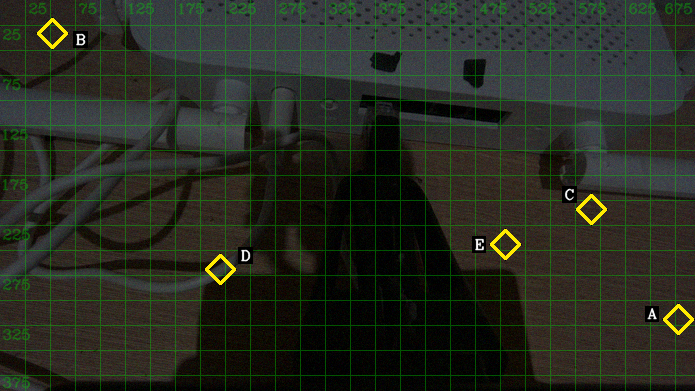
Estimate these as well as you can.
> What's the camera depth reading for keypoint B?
0.145 m.
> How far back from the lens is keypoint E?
0.130 m.
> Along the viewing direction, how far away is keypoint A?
0.126 m.
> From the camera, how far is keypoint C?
0.139 m.
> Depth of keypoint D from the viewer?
0.109 m.
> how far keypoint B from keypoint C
0.231 m.
